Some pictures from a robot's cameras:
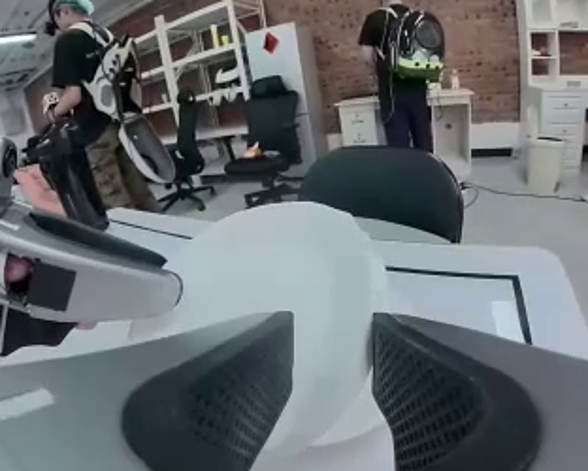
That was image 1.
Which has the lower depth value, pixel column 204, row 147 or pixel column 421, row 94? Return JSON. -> {"value": "pixel column 421, row 94"}
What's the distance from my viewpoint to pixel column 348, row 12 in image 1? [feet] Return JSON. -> {"value_ft": 7.3}
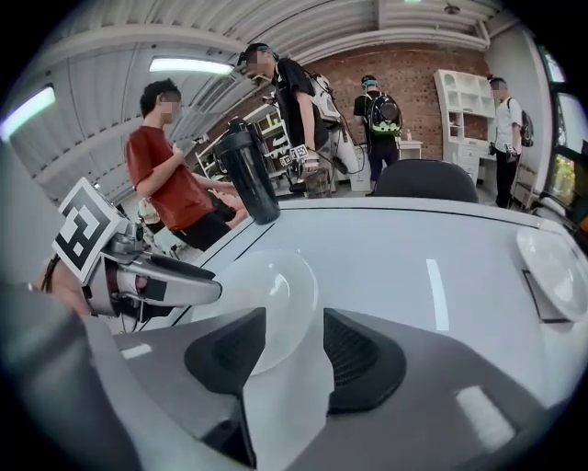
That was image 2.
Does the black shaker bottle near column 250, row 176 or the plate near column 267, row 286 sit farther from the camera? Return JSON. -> {"value": "black shaker bottle"}
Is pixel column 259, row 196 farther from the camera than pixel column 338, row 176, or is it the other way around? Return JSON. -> {"value": "pixel column 338, row 176"}
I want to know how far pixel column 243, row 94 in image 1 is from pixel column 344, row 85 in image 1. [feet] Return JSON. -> {"value_ft": 3.5}
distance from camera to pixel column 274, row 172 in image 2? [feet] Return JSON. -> {"value_ft": 10.4}
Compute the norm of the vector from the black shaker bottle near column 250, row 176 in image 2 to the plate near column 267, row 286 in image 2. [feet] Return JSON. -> {"value_ft": 0.7}
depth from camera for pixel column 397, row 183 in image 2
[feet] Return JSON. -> {"value_ft": 1.5}
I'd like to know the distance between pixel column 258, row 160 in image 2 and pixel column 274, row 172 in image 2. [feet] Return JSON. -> {"value_ft": 10.8}
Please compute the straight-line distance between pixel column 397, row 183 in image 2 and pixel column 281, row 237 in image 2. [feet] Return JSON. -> {"value_ft": 1.8}
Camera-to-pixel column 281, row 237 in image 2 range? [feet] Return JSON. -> {"value_ft": 0.8}
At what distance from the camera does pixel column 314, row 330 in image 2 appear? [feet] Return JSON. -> {"value_ft": 0.4}
